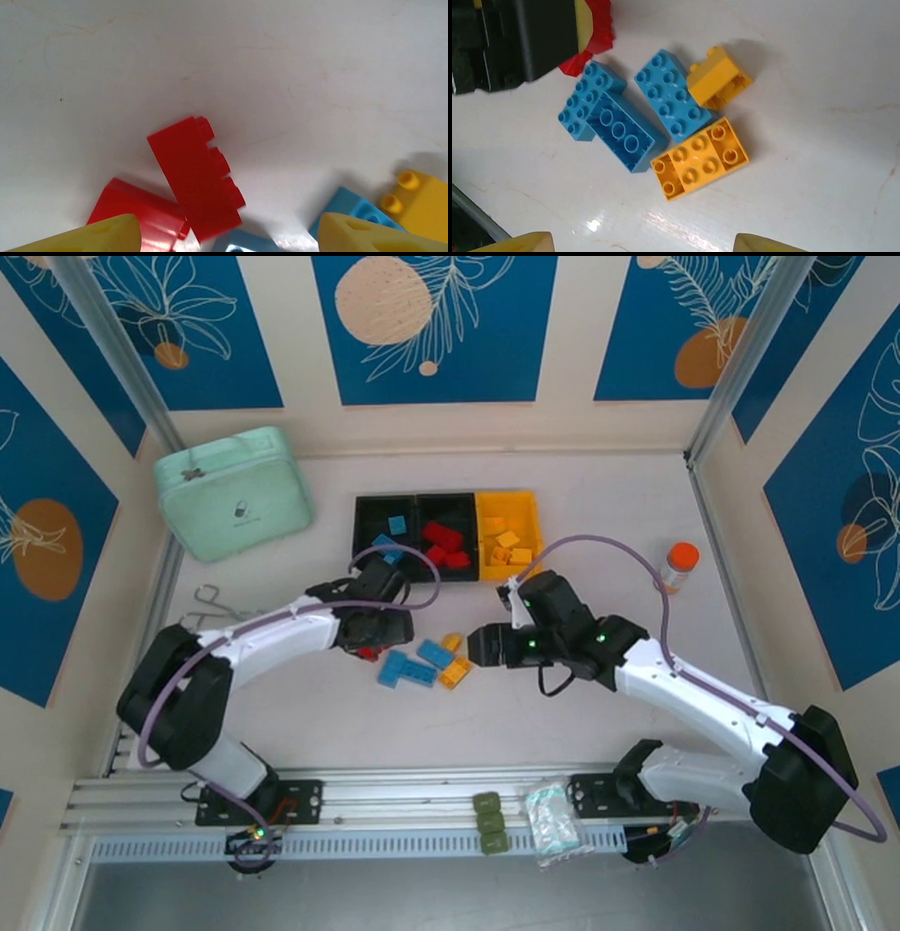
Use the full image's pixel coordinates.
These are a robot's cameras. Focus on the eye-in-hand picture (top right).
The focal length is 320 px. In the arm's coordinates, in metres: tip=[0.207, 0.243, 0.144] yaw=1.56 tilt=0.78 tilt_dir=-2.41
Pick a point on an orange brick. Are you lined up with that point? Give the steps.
Orange brick: at (701, 157)
Spot straight below the gripper: (758, 201)
Gap right in the image ≈ -0.031 m
Gap up in the image ≈ 0.028 m
Image right, in the arm's axes = (cos(yaw), sin(yaw)) = (cos(1.56), sin(1.56)) = (0.011, 1.000)
Image up, in the arm's axes = (-sin(yaw), cos(yaw)) = (-1.000, 0.011)
Move = gap right × image right + gap up × image up = -0.031 × (0.011, 1.000) + 0.028 × (-1.000, 0.011) = (-0.028, -0.031) m
Target = tip + move = (0.207, 0.243) + (-0.028, -0.031) = (0.179, 0.212) m
Distance to move = √((-0.028)² + (-0.031)²) = 0.042 m
Lined up (within 0.02 m)? 0.042 ≥ 0.02, so no
